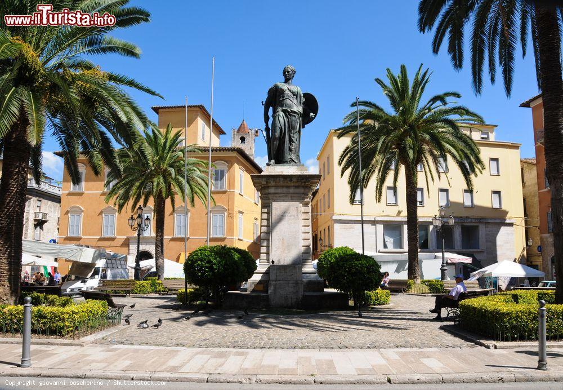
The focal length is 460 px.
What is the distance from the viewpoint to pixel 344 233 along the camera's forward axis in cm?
4062

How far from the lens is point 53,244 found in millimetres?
23953

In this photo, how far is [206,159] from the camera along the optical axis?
43219 millimetres

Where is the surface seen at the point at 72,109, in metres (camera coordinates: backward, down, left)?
(-12.78, -2.36, 5.80)

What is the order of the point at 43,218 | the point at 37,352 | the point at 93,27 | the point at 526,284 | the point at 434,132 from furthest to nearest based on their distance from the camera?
1. the point at 43,218
2. the point at 526,284
3. the point at 434,132
4. the point at 93,27
5. the point at 37,352

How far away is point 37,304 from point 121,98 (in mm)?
5989

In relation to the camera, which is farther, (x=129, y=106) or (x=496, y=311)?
(x=129, y=106)

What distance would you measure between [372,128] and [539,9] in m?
13.7

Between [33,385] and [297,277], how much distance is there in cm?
828

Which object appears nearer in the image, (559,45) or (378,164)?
(559,45)

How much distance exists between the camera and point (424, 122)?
25172 millimetres

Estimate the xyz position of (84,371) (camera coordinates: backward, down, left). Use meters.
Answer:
(-7.27, 2.78, 3.11)

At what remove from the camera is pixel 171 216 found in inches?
1681

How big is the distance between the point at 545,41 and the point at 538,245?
3798cm

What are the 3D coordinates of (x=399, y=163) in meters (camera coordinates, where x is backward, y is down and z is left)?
(-27.44, -1.89, -7.02)

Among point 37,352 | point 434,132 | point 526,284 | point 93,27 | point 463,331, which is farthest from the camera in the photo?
point 526,284

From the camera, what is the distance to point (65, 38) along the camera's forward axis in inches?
492

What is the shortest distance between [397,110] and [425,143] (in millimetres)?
2433

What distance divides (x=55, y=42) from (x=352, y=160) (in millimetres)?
17316

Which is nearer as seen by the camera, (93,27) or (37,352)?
(37,352)

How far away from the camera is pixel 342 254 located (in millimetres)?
14633

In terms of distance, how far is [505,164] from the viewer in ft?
150

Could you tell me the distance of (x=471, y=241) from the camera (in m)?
44.3
